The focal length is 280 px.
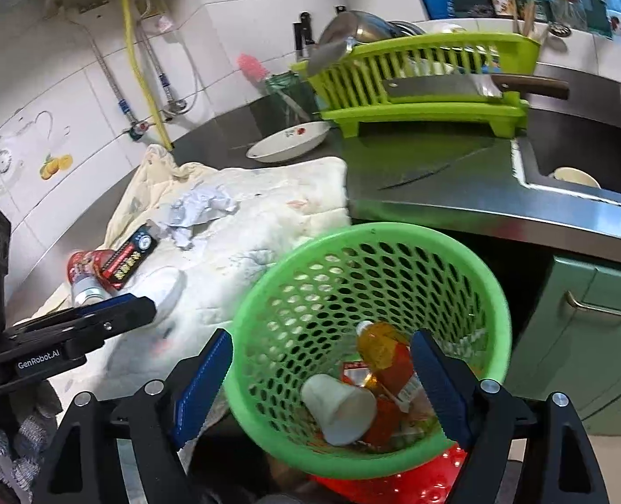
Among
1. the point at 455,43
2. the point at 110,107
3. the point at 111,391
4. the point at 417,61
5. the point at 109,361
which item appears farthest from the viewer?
the point at 110,107

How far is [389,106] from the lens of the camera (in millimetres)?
407

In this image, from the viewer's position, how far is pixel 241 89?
2.211ft

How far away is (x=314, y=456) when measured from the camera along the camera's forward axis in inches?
6.20

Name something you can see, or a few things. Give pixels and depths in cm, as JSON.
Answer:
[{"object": "bottle label", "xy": [405, 392], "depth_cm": 24.9}, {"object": "black-and-red packet", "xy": [131, 258], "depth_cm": 37.3}]

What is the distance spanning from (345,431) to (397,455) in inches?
5.77

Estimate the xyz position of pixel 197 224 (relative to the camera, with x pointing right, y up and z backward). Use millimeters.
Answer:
(-162, 40, -371)

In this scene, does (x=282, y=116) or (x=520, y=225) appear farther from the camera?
(x=282, y=116)

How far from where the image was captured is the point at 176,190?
24.98 inches

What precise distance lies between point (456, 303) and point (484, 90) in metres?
0.313

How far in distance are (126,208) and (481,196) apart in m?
0.716

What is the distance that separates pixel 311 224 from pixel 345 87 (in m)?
0.291

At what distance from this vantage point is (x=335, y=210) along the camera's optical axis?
0.333 meters

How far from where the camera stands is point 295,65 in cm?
43.6

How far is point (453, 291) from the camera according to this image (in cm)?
27.7

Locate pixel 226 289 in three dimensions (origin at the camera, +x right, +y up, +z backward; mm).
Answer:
(-91, -40, -285)

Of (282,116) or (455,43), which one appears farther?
(282,116)

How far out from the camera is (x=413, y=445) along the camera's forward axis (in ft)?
0.482
